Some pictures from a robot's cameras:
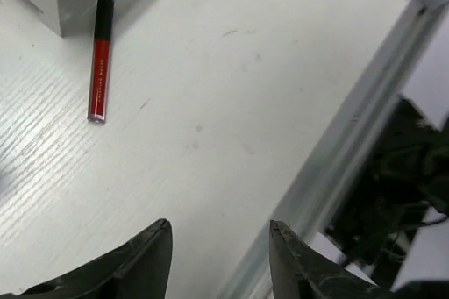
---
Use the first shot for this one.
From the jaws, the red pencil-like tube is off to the left as seen in the photo.
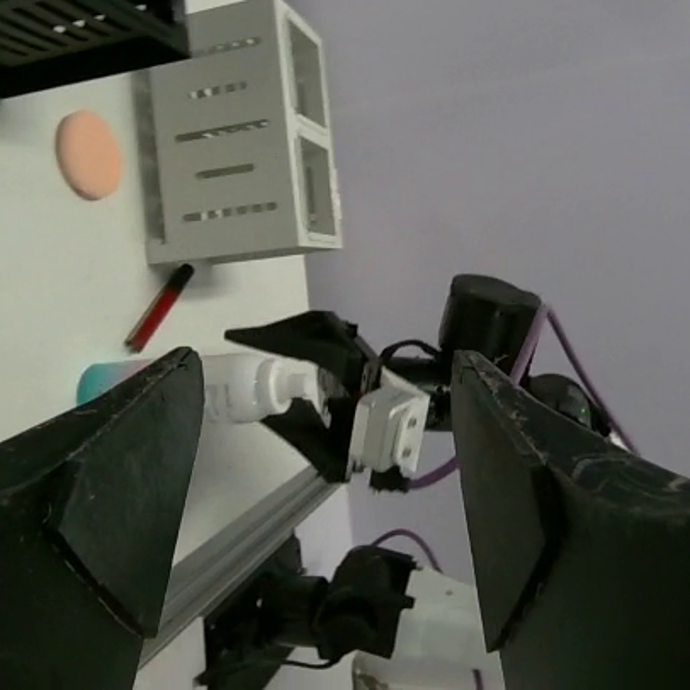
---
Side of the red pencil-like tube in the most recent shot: left.
